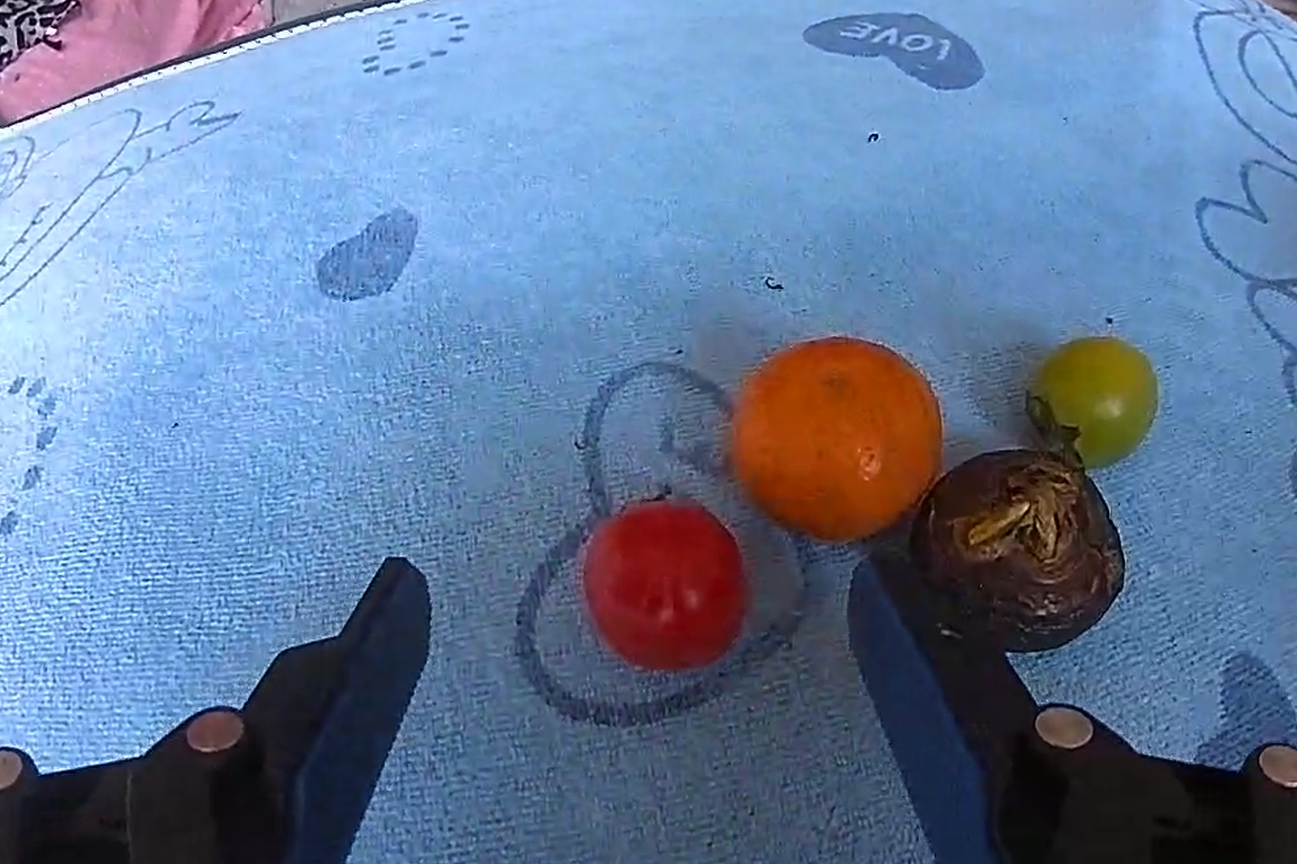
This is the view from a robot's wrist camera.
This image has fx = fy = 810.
[request] Horizontally in the image, is the red tomato at column 664, row 584 on the left or the right of the dark brown fruit at column 1023, row 552?
[reply] left
[request] For horizontal centring in the photo, must the green tomato at column 1098, row 401 travel left or right?
[reply] left
[request] To be placed on the green tomato at column 1098, row 401, does the red tomato at column 664, row 584 have to go down or up in the frame?
[reply] up
[request] Do you think the red tomato at column 664, row 584 is narrow enough for the gripper fingers if they open to 3 inches?
[reply] Yes
[request] Take the dark brown fruit at column 1023, row 552 as the reference point: in the frame, is the green tomato at column 1098, row 401 up or down from it?
[reply] up
